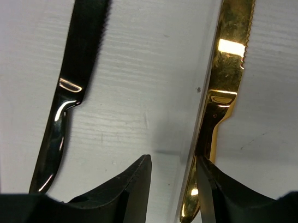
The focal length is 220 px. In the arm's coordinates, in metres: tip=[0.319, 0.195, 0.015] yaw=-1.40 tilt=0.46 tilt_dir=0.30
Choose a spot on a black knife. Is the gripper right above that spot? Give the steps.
Black knife: pixel (66, 98)
Where the gripper would land: (173, 152)
Offset right in the image ≈ -0.072 m
Offset up in the image ≈ 0.042 m
Image right, in the arm's axes = (cos(yaw), sin(yaw)) = (cos(-1.40), sin(-1.40)) = (0.170, -0.985)
Image up, in the arm's axes = (-sin(yaw), cos(yaw)) = (0.985, 0.170)
Move = offset right × image right + offset up × image up = -0.072 × (0.170, -0.985) + 0.042 × (0.985, 0.170) = (0.029, 0.078) m
Goal = tip + move = (0.319, 0.195) + (0.029, 0.078) = (0.348, 0.273) m
Distance to move = √(0.029² + 0.078²) = 0.083 m
Lined up (within 0.02 m)? 0.083 ≥ 0.02, so no
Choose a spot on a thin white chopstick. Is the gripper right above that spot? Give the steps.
Thin white chopstick: pixel (199, 120)
Where the gripper would land: (173, 152)
Offset right in the image ≈ 0.018 m
Offset up in the image ≈ 0.025 m
Image right, in the arm's axes = (cos(yaw), sin(yaw)) = (cos(-1.40), sin(-1.40)) = (0.170, -0.985)
Image up, in the arm's axes = (-sin(yaw), cos(yaw)) = (0.985, 0.170)
Move = offset right × image right + offset up × image up = 0.018 × (0.170, -0.985) + 0.025 × (0.985, 0.170) = (0.028, -0.013) m
Goal = tip + move = (0.319, 0.195) + (0.028, -0.013) = (0.347, 0.182) m
Distance to move = √(0.028² + (-0.013)²) = 0.031 m
Lined up (within 0.02 m)? 0.031 ≥ 0.02, so no
